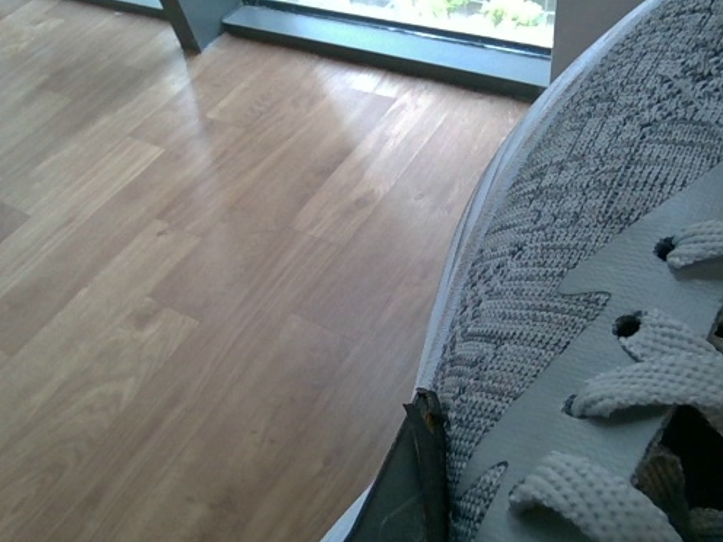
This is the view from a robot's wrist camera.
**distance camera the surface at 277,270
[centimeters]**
103.9 cm

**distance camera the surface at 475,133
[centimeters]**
119.2 cm

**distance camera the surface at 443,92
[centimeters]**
130.6 cm

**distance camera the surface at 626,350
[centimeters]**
7.3 cm

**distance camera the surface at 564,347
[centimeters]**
7.8 cm

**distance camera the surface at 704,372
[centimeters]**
6.7 cm

